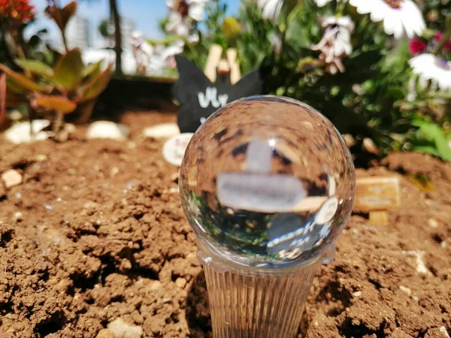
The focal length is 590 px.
i need the depth for the spot at <175, 272>
Use a full sentence.
=> The picture puts the spot at <175, 272> at a depth of 44.3 centimeters.
Quick one: depth of the black chalkboard plant label at <208, 93>? Use a full sentence.
=> The z-distance from the camera to the black chalkboard plant label at <208, 93> is 52.7 centimeters.
I'd like to know the distance between the small pebble in soil at <25, 131> and the wooden plant marker stick at <377, 197>. Use a full sentence.
=> The distance of the small pebble in soil at <25, 131> from the wooden plant marker stick at <377, 197> is about 42.6 centimeters.
